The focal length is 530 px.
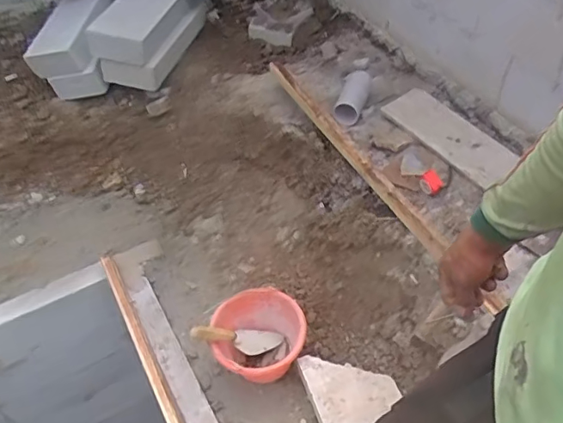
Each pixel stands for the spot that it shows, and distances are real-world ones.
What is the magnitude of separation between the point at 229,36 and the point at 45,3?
2.566 feet

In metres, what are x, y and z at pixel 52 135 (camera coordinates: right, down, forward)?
(-0.810, -0.268, 1.906)

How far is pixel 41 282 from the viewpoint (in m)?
1.601

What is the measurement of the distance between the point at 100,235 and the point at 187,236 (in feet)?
0.902

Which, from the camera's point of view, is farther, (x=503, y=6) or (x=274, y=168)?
(x=274, y=168)

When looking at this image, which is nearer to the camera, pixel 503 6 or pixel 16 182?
pixel 503 6

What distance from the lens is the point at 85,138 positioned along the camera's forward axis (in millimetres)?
1972

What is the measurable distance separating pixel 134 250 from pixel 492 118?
1.208 m

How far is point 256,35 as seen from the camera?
2269 mm

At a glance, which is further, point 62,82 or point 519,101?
point 62,82

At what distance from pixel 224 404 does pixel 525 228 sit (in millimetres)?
974

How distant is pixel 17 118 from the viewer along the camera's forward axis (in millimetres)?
1900

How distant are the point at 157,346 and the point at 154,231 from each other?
469 millimetres

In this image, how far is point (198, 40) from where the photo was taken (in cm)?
219.9

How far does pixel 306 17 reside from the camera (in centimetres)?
238.5

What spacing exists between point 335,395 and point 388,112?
3.061ft

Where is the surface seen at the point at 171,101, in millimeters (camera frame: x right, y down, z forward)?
(-411, -413, 2015)

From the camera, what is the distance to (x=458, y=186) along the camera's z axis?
5.003ft

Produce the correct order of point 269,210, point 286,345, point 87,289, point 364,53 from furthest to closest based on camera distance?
point 364,53, point 269,210, point 87,289, point 286,345

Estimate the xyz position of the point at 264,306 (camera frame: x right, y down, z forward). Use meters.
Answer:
(-0.046, 0.254, 1.420)

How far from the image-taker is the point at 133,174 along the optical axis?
1.930m

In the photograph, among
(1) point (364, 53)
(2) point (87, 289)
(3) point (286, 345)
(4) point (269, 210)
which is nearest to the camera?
(3) point (286, 345)

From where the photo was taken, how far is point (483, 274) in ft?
2.230
